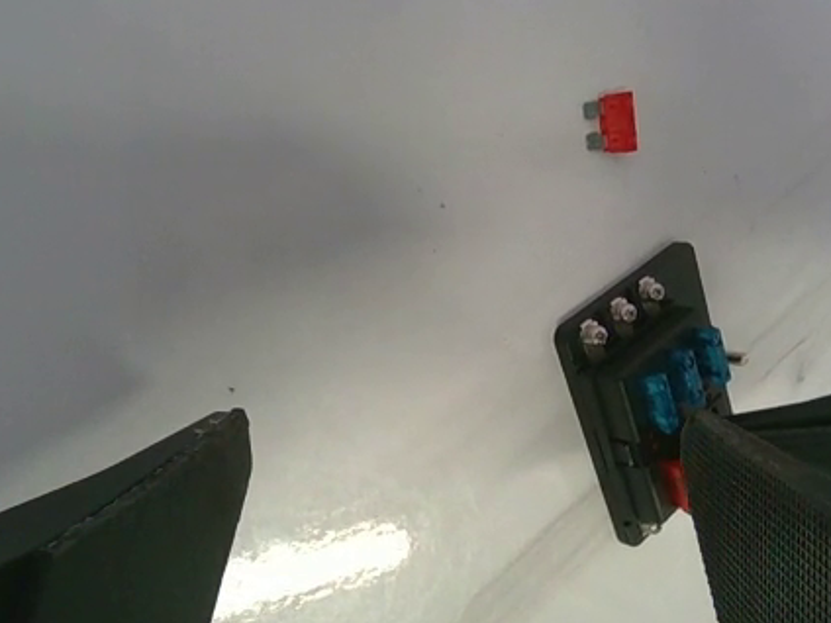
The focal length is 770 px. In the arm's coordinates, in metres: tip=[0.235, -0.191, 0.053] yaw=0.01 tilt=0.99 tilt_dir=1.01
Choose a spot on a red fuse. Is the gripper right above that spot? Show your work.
Red fuse: at (614, 108)
Spot straight below the gripper: (315, 389)
Error right in the picture ~ 0.103 m
Error up in the picture ~ 0.078 m
Picture right, in the arm's axes = (cos(yaw), sin(yaw)) = (cos(0.01), sin(0.01)) = (1.000, 0.010)
Picture up, in the arm's axes = (-sin(yaw), cos(yaw)) = (-0.010, 1.000)
Move = error right * picture right + error up * picture up = 0.103 * (1.000, 0.010) + 0.078 * (-0.010, 1.000) = (0.102, 0.079) m
Target = tip + move = (0.235, -0.191) + (0.102, 0.079) = (0.337, -0.112) m
Distance to move = sqrt(0.102**2 + 0.079**2) = 0.129 m
Lined up (within 0.02 m)? 0.129 >= 0.02, so no
